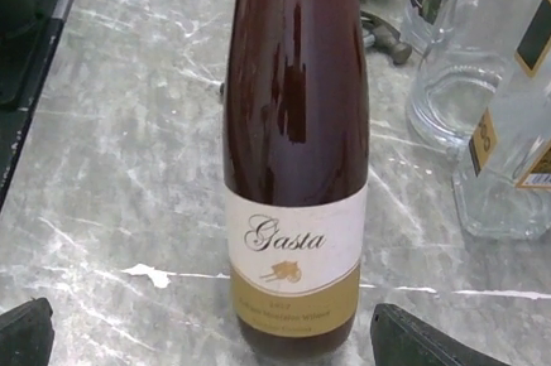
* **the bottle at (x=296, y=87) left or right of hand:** right
